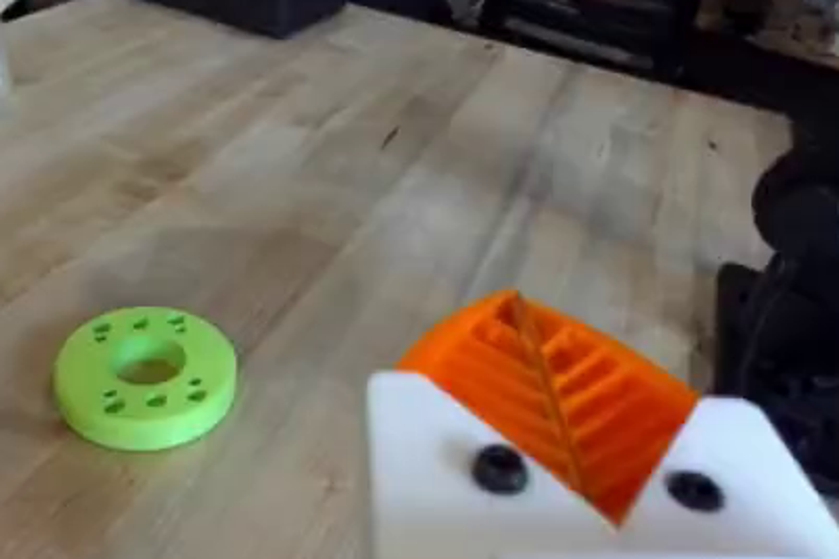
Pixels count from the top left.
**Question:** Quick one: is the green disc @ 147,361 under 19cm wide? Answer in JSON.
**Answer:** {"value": true}

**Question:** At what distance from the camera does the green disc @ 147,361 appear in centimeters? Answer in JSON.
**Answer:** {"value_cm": 40.9}

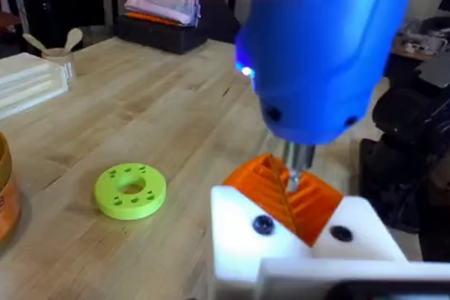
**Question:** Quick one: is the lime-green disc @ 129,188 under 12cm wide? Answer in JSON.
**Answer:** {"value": true}

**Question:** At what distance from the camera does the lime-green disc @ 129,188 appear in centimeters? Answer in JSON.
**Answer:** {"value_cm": 40.8}

